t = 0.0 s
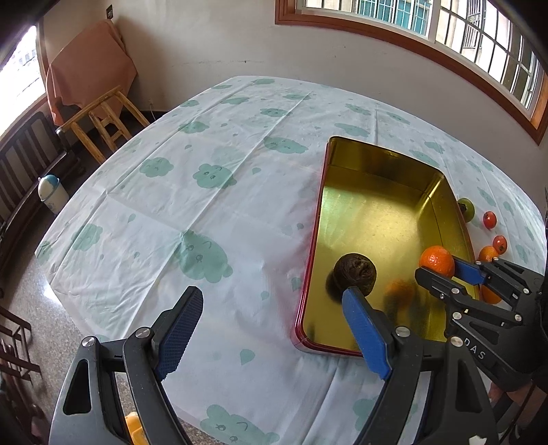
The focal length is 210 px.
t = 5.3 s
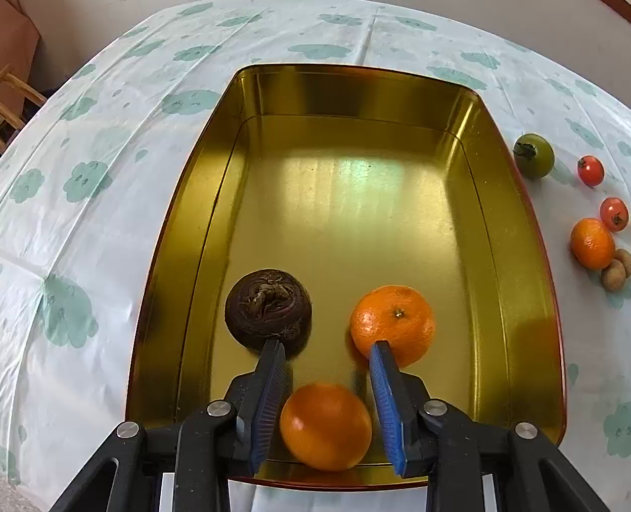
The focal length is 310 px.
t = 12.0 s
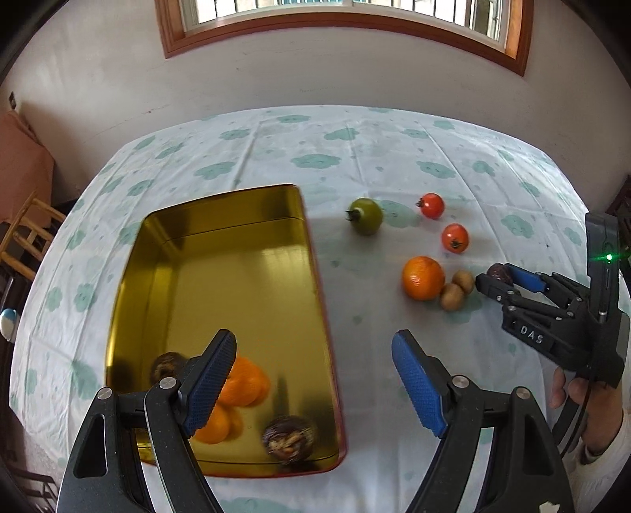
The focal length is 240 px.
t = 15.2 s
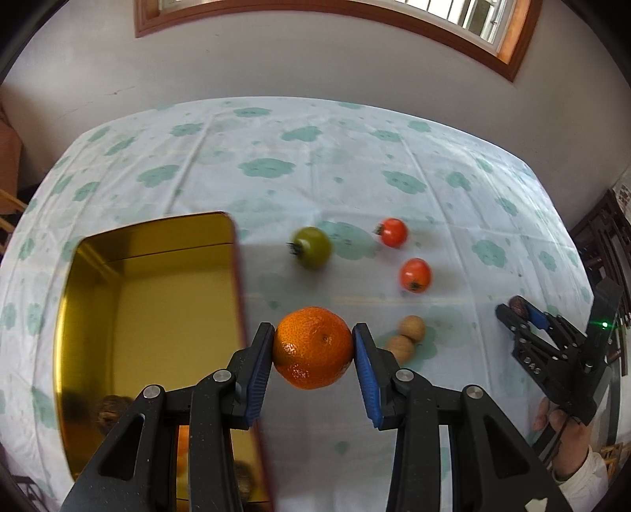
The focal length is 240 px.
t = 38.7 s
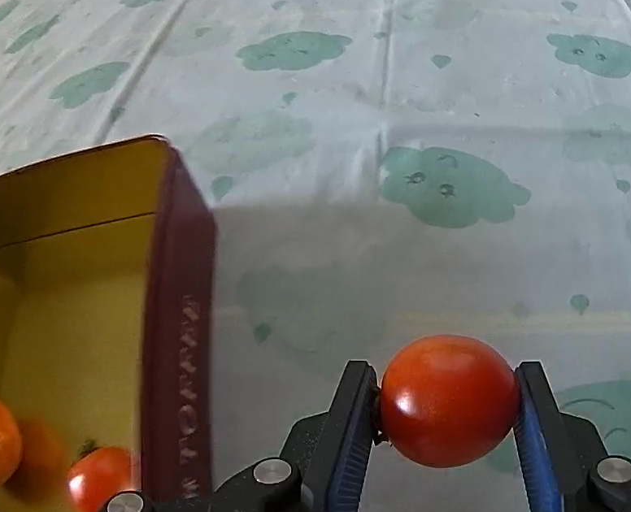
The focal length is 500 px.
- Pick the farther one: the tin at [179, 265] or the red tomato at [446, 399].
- the tin
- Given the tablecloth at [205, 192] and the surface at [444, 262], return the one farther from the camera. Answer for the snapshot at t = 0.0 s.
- the tablecloth at [205, 192]
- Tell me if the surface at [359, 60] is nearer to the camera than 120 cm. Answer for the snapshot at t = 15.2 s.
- yes
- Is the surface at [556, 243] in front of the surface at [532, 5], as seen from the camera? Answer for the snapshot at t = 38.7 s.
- yes
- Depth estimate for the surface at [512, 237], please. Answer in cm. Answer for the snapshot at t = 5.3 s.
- 14.9 cm
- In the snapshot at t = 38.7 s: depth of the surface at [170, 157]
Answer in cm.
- 18.2 cm
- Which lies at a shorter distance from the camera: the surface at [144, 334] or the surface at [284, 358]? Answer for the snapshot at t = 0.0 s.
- the surface at [144, 334]
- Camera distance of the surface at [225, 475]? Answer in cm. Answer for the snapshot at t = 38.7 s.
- 16.5 cm
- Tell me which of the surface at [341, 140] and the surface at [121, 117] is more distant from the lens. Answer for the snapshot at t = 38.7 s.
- the surface at [121, 117]
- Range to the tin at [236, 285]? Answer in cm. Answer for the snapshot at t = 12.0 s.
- 22.2 cm
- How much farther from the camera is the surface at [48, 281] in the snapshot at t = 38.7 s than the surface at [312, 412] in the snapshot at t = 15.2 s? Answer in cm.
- 6.7 cm
